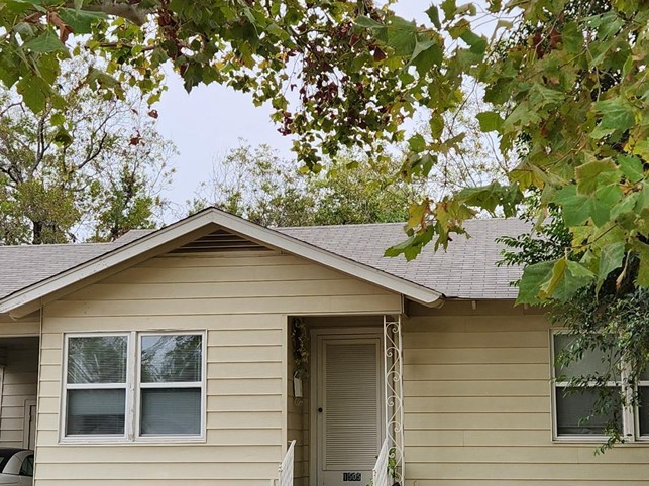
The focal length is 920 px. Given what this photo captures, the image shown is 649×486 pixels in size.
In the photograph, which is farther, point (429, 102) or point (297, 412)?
point (297, 412)

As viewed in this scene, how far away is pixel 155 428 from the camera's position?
1247 cm

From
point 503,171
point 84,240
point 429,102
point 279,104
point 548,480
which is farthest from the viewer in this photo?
point 84,240

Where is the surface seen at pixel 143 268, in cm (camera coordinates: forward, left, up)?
(1282, 251, -36)

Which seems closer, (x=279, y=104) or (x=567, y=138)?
(x=567, y=138)

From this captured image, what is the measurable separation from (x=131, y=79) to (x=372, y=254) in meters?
6.30

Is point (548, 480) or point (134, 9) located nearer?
point (134, 9)

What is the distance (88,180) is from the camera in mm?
31969

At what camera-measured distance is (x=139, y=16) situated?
270 inches

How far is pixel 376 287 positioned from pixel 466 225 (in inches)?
210

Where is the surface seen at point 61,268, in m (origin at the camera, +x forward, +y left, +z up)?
(15.93, 4.55, -0.45)

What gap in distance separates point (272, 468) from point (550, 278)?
9.14m

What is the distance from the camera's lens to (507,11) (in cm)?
544

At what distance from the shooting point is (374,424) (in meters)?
13.3

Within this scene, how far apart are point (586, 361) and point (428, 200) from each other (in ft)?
26.9

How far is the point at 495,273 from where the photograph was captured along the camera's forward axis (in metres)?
12.9

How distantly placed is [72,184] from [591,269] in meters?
29.7

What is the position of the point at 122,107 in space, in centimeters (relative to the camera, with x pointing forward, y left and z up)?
(3234, 704, 473)

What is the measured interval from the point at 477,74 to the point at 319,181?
27.4m

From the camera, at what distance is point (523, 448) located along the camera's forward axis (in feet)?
39.7

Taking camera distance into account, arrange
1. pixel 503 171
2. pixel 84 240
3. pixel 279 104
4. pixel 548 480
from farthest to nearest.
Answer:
pixel 84 240 > pixel 548 480 > pixel 279 104 > pixel 503 171

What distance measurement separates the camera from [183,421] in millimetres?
12406

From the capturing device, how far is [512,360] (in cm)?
1238
